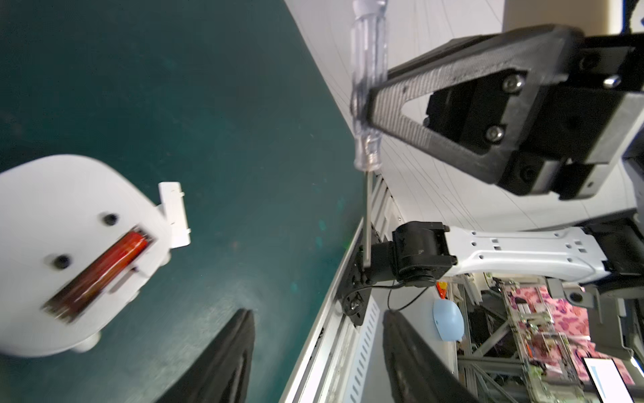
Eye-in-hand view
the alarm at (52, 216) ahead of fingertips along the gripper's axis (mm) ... 43
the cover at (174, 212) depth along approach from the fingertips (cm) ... 11.3
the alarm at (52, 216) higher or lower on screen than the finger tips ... higher
